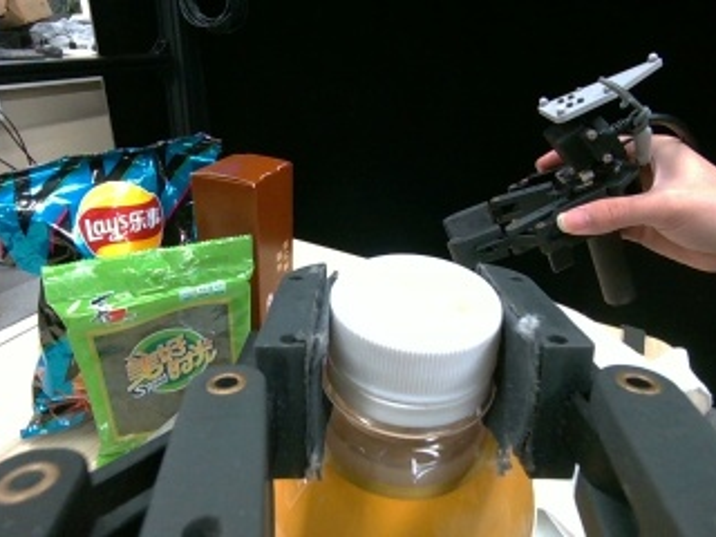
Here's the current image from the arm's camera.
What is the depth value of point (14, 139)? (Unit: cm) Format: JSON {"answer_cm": 140.4}
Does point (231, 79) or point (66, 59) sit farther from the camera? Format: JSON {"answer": "point (231, 79)"}
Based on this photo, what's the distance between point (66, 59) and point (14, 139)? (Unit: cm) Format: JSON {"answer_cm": 49.3}
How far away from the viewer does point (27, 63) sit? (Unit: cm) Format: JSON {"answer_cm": 99.6}
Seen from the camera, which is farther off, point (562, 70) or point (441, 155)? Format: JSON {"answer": "point (441, 155)"}
